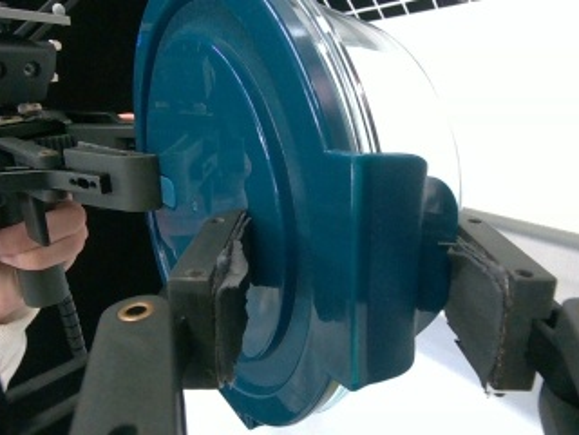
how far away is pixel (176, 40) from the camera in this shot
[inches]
around 5.1 inches

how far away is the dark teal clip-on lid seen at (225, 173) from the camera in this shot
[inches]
around 4.3 inches

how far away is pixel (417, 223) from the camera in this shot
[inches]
around 3.0 inches

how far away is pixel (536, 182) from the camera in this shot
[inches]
around 14.0 inches

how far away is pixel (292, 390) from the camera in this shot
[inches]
around 4.1 inches

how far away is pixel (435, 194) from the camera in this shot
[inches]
around 3.3 inches

